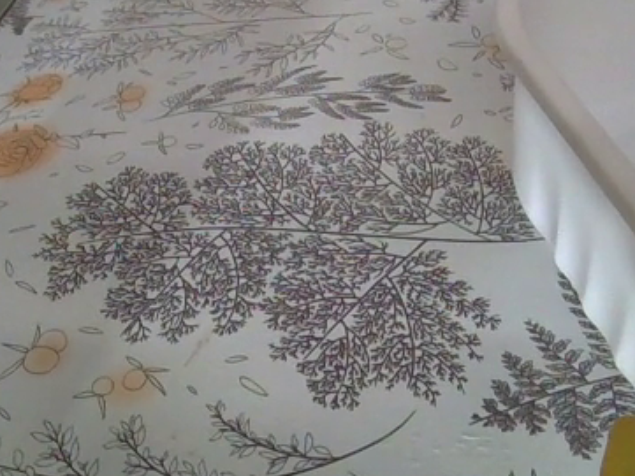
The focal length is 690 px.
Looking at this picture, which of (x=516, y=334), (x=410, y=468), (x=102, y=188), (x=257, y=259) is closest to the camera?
(x=410, y=468)

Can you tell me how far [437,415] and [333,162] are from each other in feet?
0.31

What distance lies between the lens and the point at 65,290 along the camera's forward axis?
0.21 meters

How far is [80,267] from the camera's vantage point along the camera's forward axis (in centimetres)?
21.3

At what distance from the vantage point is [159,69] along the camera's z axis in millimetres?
278

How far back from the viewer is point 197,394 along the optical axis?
0.18 meters

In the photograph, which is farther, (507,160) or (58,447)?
(507,160)

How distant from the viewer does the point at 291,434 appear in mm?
172

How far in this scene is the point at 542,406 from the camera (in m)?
0.17

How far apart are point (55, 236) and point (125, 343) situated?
54 millimetres

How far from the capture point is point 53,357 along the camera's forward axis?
0.631 ft

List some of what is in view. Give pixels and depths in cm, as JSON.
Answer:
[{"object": "white tray", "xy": [628, 225], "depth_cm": 12.0}]

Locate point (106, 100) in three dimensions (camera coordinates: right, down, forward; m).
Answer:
(-0.085, -0.055, 0.268)

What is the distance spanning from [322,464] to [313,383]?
0.02m

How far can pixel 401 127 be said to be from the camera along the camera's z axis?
0.24 meters

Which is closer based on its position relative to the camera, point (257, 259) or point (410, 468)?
point (410, 468)

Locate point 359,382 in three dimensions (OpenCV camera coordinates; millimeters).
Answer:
(10, 37, 180)

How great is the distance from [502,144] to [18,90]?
197 mm
